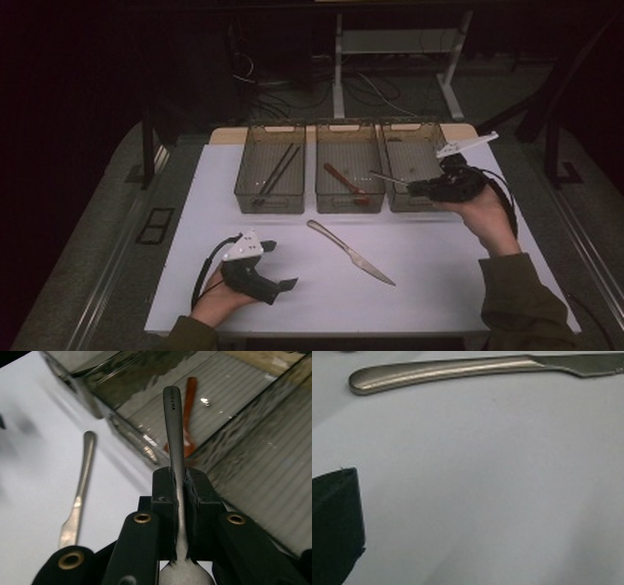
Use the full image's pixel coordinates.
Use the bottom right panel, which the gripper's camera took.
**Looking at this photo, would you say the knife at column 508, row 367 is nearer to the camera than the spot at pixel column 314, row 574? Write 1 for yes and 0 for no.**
0

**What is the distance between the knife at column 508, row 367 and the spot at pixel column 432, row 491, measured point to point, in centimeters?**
10.0 cm

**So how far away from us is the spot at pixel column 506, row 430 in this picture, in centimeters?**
17.9 cm

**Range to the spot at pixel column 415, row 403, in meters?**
0.188 m

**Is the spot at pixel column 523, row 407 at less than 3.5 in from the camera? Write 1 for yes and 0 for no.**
0

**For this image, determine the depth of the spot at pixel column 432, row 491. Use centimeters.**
15.3 cm

